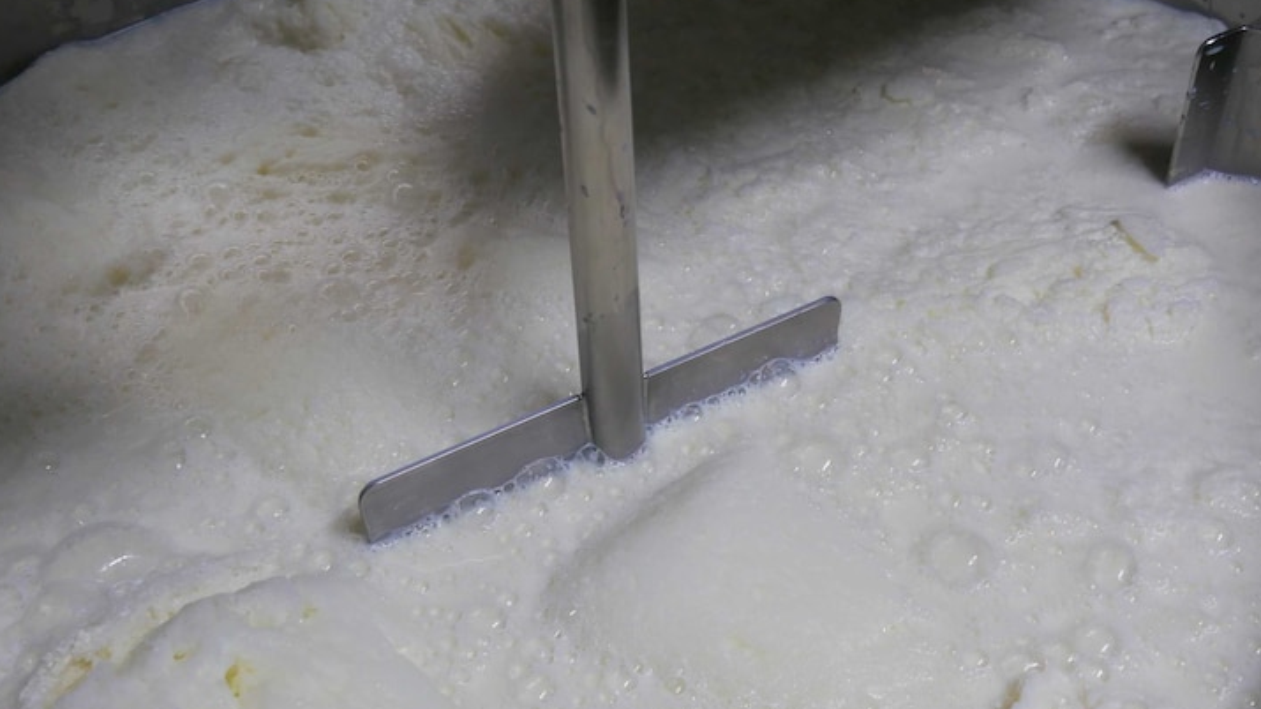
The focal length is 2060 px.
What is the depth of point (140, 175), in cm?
148.6
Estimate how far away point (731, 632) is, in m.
1.17
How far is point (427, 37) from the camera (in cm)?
161.6
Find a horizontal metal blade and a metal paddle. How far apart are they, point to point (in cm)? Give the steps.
Horizontal metal blade: at (574, 429), depth ≈ 128.1 cm
Metal paddle: at (1233, 104), depth ≈ 145.2 cm
Difference in the image plane ≈ 51.4 cm
Depth difference = 145.2 - 128.1 = 17.1 cm
Straight-line distance = √(difference in the image plane² + depth difference²) = √(51.4² + 17.1²) = 54.2 cm
